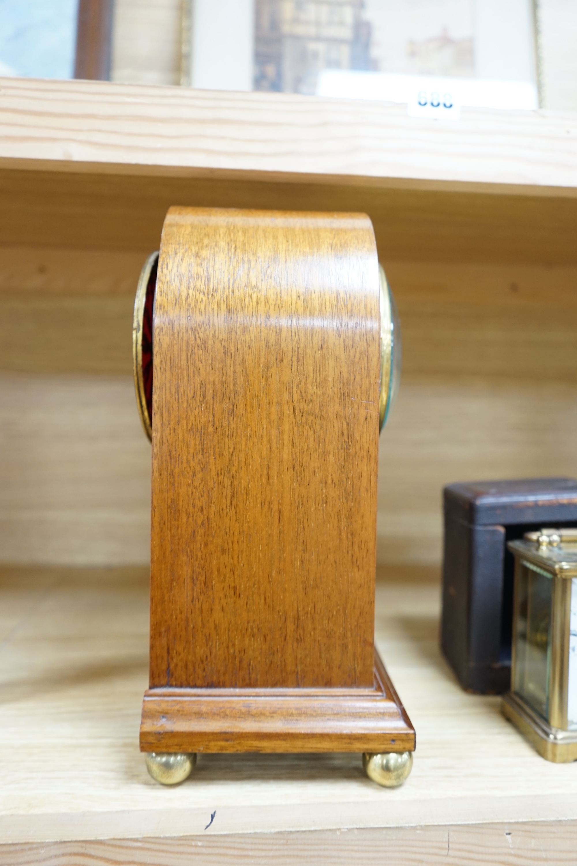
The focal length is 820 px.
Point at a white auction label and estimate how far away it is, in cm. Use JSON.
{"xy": [434, 104], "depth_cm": 39.1}
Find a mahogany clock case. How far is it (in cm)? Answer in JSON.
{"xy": [265, 484], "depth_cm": 34.2}
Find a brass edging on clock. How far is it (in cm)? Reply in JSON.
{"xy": [138, 342], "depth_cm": 36.8}
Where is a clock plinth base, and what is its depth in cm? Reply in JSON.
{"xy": [275, 720], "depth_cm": 33.9}
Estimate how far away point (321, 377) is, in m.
0.34
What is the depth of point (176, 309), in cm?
34.0
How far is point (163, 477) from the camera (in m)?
0.34
